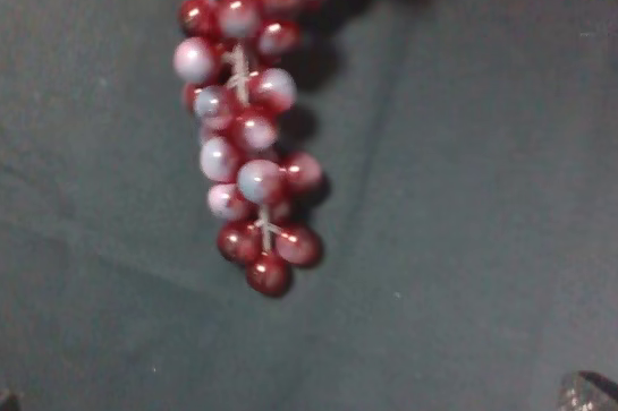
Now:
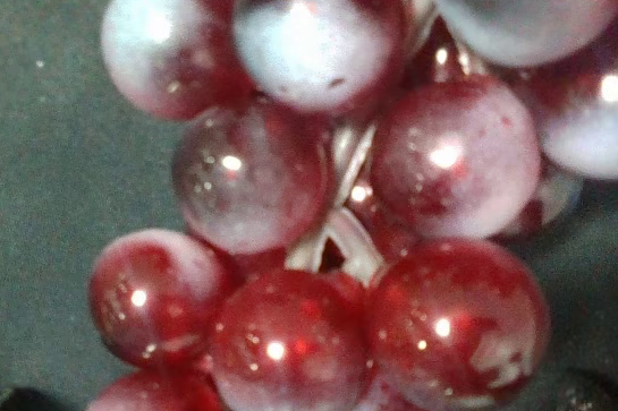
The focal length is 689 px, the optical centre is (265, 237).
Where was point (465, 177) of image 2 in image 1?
out of view
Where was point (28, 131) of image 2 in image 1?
out of view
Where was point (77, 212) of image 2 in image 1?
[166, 22]
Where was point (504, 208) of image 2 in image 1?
out of view
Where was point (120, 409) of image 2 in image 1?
[190, 45]
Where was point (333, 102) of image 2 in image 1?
out of view
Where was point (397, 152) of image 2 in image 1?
out of view
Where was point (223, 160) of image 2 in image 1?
out of view
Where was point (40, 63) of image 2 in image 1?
out of view
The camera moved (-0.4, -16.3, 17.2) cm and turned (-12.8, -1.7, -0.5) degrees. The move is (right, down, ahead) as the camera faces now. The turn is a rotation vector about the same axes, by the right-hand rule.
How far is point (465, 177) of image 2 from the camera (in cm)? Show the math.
Same point in image 1: out of view, so can't triangulate
Depth by eye ~ 7.3 cm
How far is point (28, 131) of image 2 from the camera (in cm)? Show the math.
Same point in image 1: out of view, so can't triangulate
Depth by eye ~ 11.4 cm
